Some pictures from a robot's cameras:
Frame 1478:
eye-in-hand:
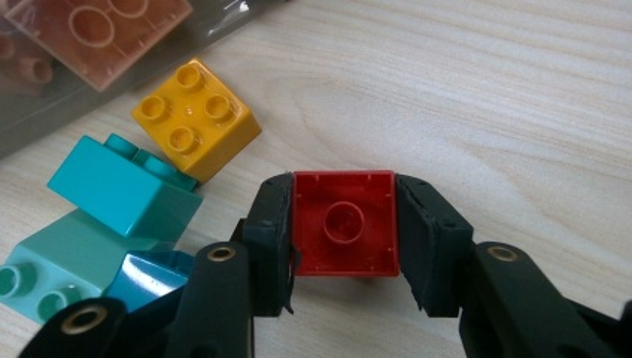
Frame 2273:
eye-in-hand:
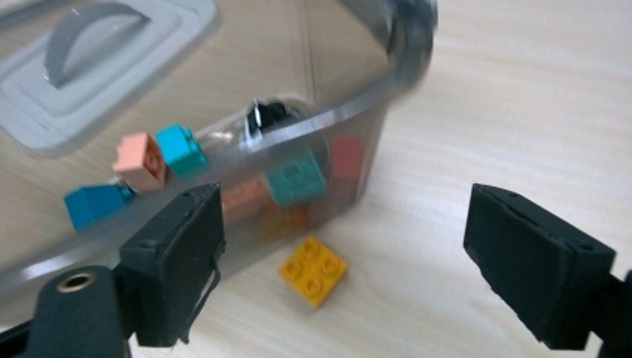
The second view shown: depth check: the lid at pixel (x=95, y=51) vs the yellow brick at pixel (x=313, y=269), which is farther the lid
